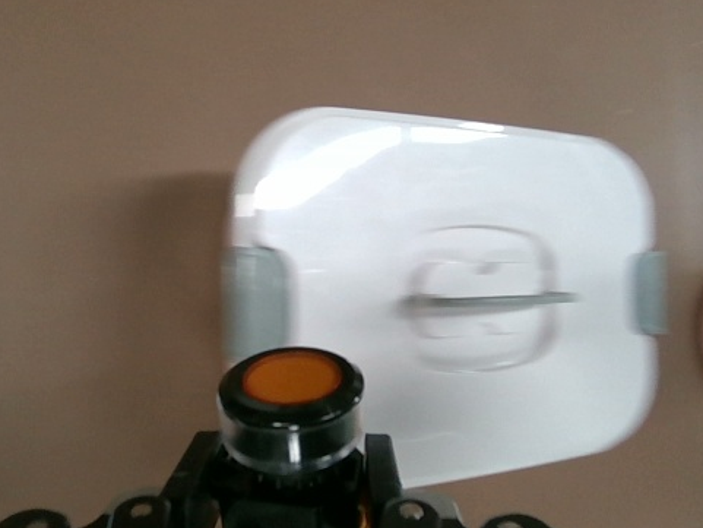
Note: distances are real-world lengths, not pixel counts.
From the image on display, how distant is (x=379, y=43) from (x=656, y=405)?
1.697ft

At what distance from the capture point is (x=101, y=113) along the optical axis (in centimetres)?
42.4

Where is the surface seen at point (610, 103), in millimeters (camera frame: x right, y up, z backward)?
(289, 180, -647)

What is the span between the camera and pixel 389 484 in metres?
0.131

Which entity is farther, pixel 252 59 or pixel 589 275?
pixel 252 59

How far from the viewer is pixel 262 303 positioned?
313mm

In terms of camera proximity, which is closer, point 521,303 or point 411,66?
point 521,303

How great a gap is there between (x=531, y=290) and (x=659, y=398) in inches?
15.33

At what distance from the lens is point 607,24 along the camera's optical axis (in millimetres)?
647

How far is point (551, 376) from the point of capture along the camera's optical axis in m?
0.407

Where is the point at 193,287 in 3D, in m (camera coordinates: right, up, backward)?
(-0.127, -0.019, -0.450)

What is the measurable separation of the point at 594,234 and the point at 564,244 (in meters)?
0.029

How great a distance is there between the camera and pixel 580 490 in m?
0.621

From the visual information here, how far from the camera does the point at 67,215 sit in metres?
0.413

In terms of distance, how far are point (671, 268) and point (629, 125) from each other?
0.177m

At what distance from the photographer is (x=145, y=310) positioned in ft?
1.425

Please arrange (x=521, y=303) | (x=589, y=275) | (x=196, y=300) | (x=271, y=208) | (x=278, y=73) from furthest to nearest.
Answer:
1. (x=278, y=73)
2. (x=196, y=300)
3. (x=589, y=275)
4. (x=521, y=303)
5. (x=271, y=208)

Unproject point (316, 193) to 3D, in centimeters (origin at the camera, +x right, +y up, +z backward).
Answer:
(-2.1, 4.1, -33.0)

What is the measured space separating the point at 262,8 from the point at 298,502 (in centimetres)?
44.8

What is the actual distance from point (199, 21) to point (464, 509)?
0.507 metres

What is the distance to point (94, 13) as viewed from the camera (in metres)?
0.423

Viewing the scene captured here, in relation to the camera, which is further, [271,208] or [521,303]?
[521,303]

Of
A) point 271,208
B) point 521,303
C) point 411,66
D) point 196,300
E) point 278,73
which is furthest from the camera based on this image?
point 411,66
